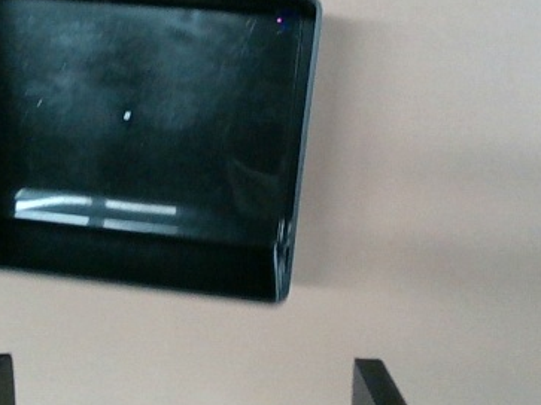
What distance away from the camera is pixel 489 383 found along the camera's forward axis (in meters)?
0.592

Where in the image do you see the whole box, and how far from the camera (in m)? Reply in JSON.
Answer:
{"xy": [106, 145], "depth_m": 0.520}

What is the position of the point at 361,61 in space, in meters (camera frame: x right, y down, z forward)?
(0.079, -0.124, 0.506)

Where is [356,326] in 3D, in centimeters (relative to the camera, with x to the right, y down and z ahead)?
(8.3, 12.0, 57.9)

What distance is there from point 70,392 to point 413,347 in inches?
14.13

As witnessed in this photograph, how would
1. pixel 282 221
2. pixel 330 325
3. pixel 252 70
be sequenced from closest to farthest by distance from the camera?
pixel 252 70 < pixel 282 221 < pixel 330 325

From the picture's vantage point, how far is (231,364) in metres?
0.597

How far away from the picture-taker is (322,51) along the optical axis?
504mm

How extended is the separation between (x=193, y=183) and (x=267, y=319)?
0.158m

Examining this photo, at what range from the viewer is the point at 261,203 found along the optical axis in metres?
0.532

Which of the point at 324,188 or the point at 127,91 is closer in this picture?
the point at 127,91

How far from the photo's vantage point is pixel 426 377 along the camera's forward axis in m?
0.592

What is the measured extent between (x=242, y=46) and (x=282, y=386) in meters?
0.341

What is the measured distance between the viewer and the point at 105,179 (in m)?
0.529

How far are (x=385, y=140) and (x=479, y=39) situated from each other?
0.116 meters

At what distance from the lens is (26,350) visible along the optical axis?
1.974ft

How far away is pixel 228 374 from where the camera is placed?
600 millimetres

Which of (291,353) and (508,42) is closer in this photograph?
(508,42)
